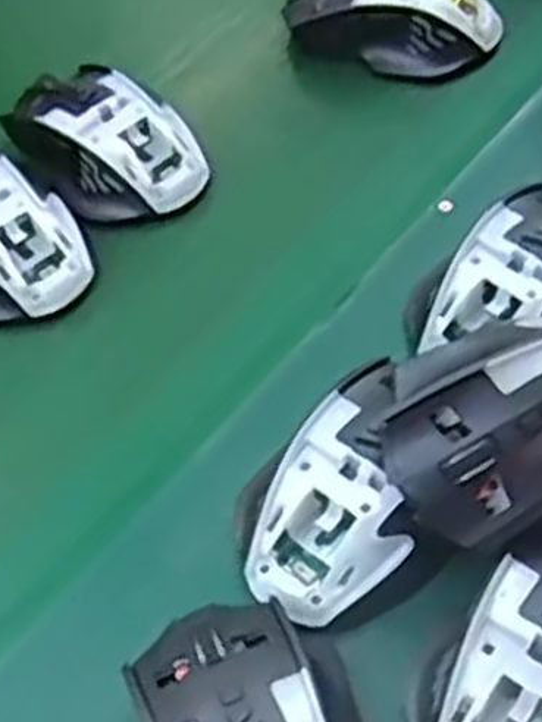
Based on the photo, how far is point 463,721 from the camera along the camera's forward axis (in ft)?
1.181

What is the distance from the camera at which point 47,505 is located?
1.534 ft

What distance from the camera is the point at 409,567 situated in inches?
15.84

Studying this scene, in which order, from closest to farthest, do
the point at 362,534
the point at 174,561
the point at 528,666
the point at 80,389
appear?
the point at 528,666
the point at 362,534
the point at 174,561
the point at 80,389

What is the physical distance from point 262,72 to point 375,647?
1.286 feet

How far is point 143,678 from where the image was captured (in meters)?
0.381

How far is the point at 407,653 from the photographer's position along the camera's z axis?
1.297 ft

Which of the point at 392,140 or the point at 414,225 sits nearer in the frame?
the point at 414,225

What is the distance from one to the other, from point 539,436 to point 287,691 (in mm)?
122

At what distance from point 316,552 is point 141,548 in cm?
7.8

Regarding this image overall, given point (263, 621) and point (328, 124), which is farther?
point (328, 124)

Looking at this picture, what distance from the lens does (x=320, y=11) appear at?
24.31 inches

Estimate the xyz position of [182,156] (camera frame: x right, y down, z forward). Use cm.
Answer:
(-4.4, -10.3, 56.9)

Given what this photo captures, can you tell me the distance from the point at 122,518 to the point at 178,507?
0.077ft

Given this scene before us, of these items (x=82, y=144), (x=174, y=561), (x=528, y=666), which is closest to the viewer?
(x=528, y=666)

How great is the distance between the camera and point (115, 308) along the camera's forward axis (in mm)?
525

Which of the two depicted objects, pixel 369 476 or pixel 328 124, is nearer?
pixel 369 476

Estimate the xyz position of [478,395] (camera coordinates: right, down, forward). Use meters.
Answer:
(0.073, 0.012, 0.389)

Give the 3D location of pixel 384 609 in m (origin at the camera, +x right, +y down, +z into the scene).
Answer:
(0.041, 0.091, 0.405)

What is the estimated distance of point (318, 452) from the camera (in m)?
0.414

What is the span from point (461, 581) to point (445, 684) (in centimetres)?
4.2

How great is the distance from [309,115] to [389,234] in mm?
115

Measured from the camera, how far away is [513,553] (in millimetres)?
387
